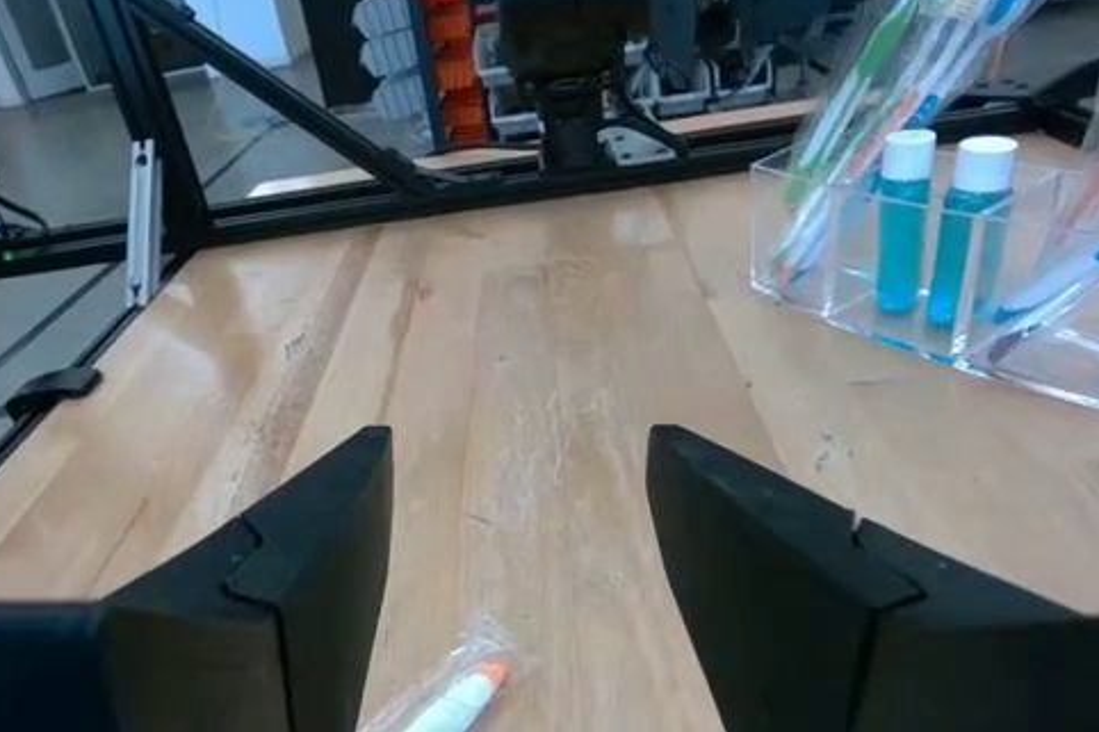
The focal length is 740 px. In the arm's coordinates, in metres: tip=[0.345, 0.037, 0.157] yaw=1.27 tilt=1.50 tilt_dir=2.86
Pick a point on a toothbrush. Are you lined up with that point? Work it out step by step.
Toothbrush: pixel (1034, 308)
Spot straight below the gripper: below the image
Offset right in the image ≈ 0.231 m
Offset up in the image ≈ 0.209 m
Image right, in the arm's axes = (cos(yaw), sin(yaw)) = (cos(1.27), sin(1.27)) = (0.296, 0.955)
Image up, in the arm's axes = (-sin(yaw), cos(yaw)) = (-0.955, 0.296)
Move = offset right × image right + offset up × image up = 0.231 × (0.296, 0.955) + 0.209 × (-0.955, 0.296) = (-0.131, 0.282) m
Target = tip + move = (0.345, 0.037) + (-0.131, 0.282) = (0.214, 0.319) m
Distance to move = √((-0.131)² + 0.282²) = 0.311 m
Lined up (within 0.02 m)? 0.311 ≥ 0.02, so no
